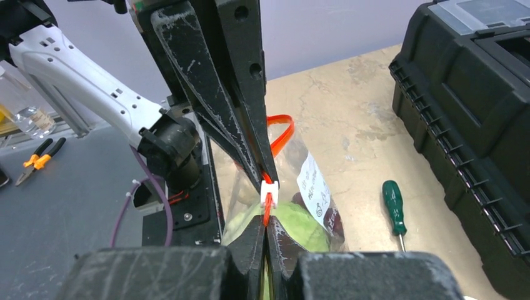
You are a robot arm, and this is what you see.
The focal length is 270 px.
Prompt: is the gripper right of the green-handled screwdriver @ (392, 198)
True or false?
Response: false

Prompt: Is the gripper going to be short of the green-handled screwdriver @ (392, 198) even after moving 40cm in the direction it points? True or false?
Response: false

